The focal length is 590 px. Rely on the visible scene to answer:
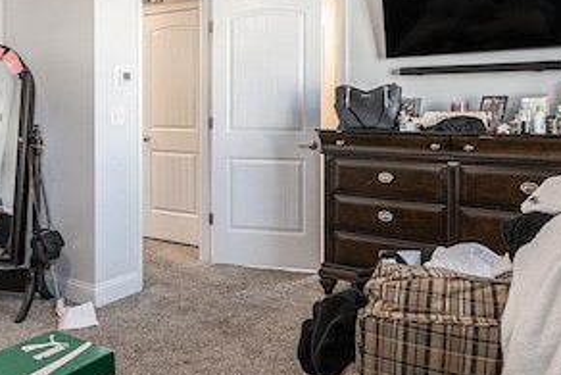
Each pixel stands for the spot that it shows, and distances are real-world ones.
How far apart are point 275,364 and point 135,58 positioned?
2.04 meters

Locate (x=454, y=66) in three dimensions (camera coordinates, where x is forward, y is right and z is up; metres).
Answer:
(4.01, 1.09, 0.80)

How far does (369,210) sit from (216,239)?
138 cm

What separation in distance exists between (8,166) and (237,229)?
1.79m

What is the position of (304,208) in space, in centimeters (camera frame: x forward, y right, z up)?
(439, 14, -14)

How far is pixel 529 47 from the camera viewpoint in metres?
3.78

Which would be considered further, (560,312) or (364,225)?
(364,225)

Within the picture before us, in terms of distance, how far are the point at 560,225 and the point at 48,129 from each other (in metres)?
3.06

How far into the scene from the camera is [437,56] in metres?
4.05

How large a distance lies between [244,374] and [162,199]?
286 cm

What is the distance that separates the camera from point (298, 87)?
427 cm

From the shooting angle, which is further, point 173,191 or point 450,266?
point 173,191

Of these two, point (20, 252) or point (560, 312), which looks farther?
point (20, 252)

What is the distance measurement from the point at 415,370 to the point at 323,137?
2.54 m

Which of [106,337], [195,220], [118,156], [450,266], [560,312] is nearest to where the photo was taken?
[560,312]

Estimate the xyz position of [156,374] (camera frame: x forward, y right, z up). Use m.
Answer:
(2.65, -0.56, -0.82)

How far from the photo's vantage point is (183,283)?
4061mm

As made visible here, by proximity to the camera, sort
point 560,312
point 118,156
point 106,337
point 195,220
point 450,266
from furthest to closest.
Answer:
point 195,220 → point 118,156 → point 106,337 → point 450,266 → point 560,312

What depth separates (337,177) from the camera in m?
3.77

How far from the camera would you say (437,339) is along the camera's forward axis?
1.29 meters

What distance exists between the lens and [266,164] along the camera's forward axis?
14.5 ft

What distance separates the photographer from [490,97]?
13.0ft

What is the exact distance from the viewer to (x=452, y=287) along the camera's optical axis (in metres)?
1.37
